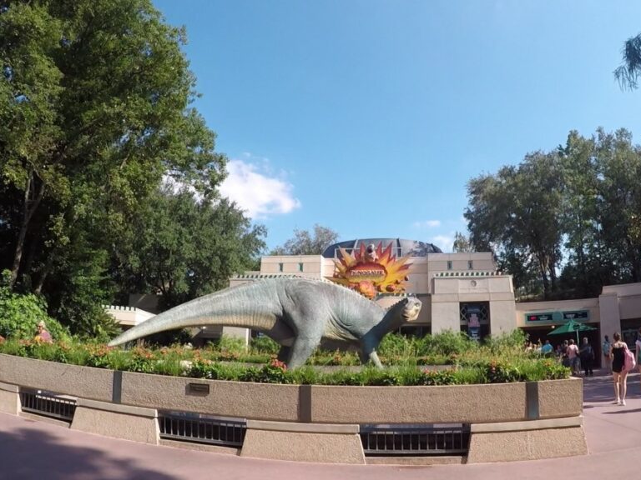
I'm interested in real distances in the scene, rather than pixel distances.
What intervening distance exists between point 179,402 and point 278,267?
112ft

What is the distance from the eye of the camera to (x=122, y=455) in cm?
696

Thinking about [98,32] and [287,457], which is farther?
[98,32]

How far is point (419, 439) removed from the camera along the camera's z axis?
6.88 m

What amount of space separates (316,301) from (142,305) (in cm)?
3763

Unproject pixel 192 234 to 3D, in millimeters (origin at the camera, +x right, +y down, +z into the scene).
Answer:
(-9115, -387, 42066)

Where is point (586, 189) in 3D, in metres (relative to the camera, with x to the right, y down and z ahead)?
(19.03, -3.62, 40.20)

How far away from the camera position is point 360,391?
675cm

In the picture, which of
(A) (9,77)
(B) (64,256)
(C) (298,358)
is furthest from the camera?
(B) (64,256)

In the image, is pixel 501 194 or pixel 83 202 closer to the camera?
pixel 83 202

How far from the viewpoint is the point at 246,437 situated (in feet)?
23.2

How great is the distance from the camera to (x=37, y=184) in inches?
918

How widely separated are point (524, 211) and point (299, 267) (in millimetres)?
18199

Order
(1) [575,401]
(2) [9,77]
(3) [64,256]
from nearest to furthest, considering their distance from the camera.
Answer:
(1) [575,401], (2) [9,77], (3) [64,256]

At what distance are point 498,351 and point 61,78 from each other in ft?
59.1

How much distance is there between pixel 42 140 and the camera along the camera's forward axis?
20.4 meters

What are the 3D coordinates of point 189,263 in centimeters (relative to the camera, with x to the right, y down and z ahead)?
(-930, 170, 4211)

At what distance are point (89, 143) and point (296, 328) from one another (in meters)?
14.2

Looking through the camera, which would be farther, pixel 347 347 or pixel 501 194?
pixel 501 194

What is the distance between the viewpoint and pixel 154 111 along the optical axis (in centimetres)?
2172

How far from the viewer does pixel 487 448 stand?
662 centimetres

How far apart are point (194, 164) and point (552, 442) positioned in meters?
21.1

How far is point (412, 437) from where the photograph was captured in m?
6.88
